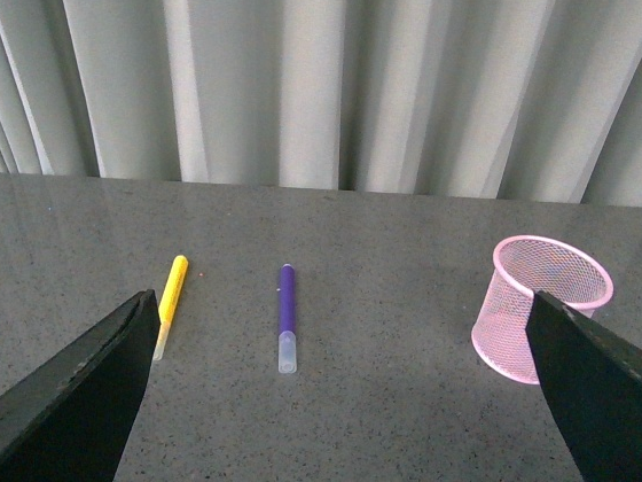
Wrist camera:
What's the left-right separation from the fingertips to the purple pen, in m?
0.016 metres left.
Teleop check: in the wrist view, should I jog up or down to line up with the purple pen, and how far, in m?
0.231 metres down.
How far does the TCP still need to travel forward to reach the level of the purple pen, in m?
~0.217 metres.
